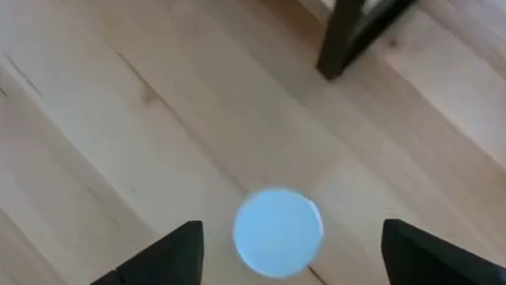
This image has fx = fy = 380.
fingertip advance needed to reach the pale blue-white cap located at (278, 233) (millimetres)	6
